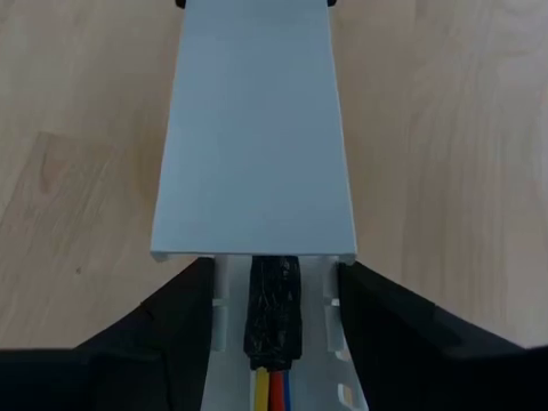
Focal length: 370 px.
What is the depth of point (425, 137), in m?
0.174
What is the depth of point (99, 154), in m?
0.171
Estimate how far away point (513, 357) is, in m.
0.044
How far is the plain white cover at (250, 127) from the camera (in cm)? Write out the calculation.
Physical size ≈ 4.5 cm
Endpoints: (168, 127), (340, 127)
Size in pixels = 340 − 168 = 172 px
Depth = focal length × physical size ÷ size in pixels = 370 × 4.5 ÷ 172 = 9.7 cm
